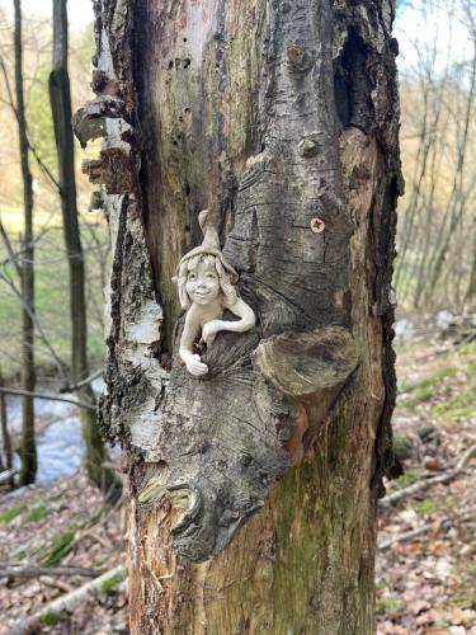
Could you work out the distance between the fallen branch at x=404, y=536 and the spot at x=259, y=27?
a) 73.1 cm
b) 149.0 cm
b)
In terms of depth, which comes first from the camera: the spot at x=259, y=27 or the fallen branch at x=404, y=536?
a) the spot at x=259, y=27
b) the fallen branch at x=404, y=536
a)
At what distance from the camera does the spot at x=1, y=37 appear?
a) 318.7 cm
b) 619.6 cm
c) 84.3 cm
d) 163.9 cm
a)
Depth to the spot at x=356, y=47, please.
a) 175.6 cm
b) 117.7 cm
b)
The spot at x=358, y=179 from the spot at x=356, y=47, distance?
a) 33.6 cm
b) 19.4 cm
b)
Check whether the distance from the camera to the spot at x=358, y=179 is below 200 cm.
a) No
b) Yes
b)
